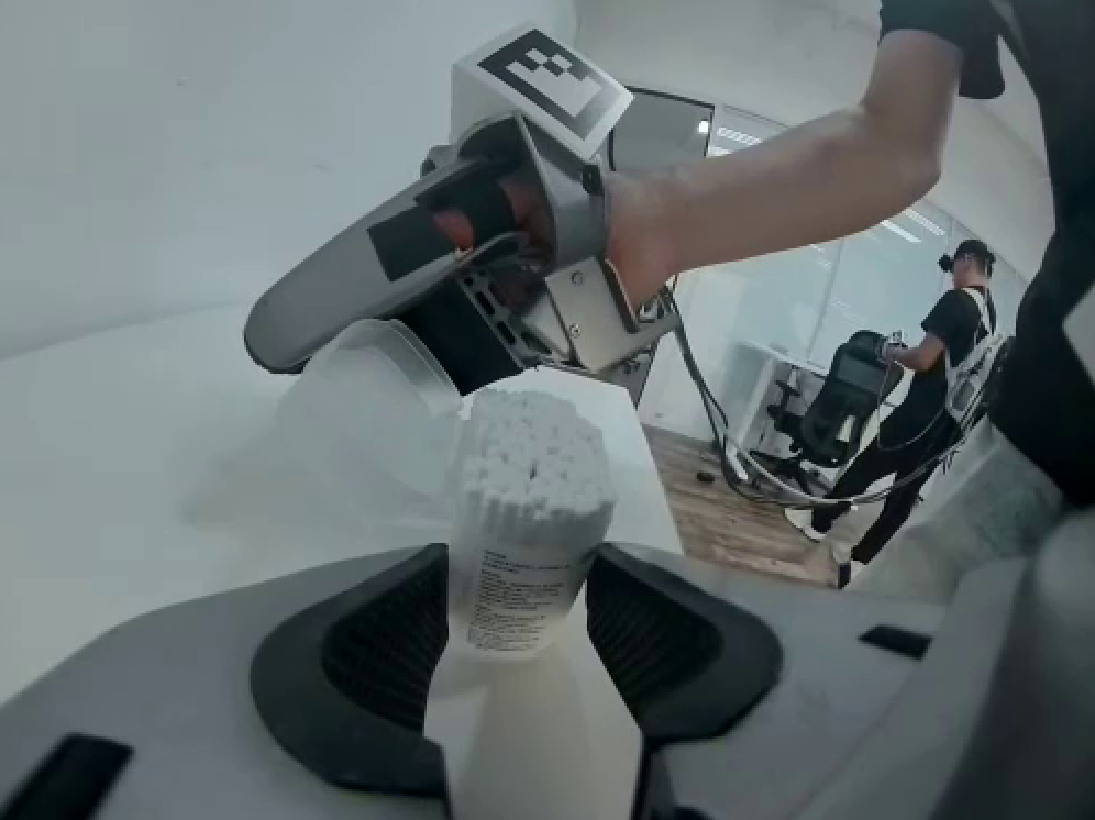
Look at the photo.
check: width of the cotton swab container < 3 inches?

Yes.

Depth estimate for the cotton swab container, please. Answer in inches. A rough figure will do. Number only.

3

